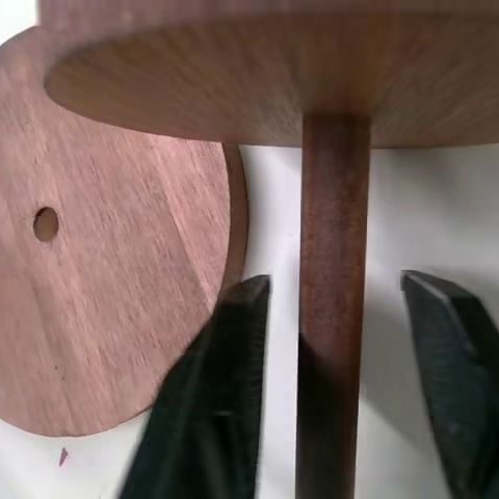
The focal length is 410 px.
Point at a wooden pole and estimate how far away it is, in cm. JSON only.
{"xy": [336, 139], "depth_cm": 8.0}
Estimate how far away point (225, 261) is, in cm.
13.1
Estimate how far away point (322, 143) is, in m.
0.080
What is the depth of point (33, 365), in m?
0.157
